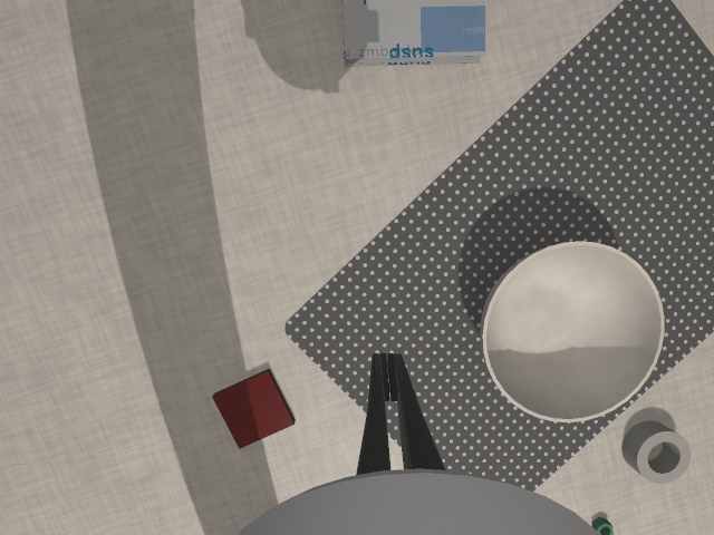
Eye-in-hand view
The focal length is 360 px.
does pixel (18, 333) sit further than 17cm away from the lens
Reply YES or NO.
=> YES
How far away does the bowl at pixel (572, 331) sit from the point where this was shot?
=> 34.0cm
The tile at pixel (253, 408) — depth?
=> 33.2cm
